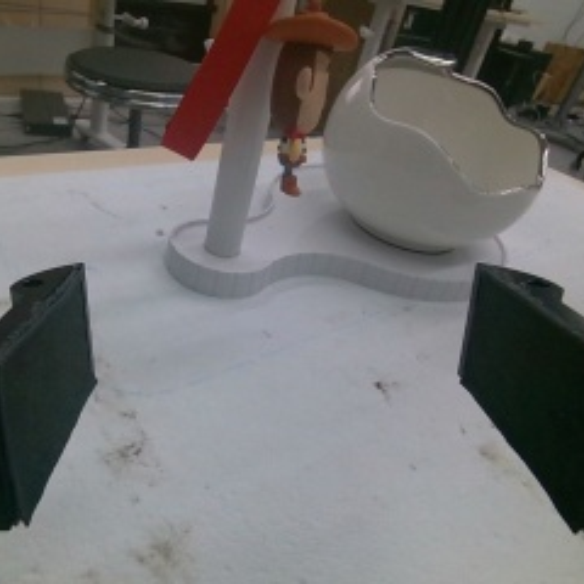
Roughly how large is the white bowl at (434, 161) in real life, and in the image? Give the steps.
Actual size ≈ 12.5 cm
Edge pixels: (347, 83), (503, 230)
Size in the image = √((503 − 347)² + (230 − 83)²) = 214 px
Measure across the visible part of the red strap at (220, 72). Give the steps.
Actual size ≈ 1.6 cm
Edge pixels: (203, 64), (238, 82)
Size in the image = √((238 − 203)² + (82 − 64)²) = 39 px
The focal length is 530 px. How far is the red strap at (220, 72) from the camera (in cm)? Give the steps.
Distance = focal length × actual size ÷ size in the image = 530 × 1.6 ÷ 39 = 21.7 cm
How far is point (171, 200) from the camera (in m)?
0.361
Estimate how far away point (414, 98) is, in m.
0.346
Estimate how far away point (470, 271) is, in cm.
33.0
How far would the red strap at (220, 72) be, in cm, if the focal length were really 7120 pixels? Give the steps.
Distance = focal length × actual size ÷ size in the image = 7120 × 1.6 ÷ 39 = 292.1 cm
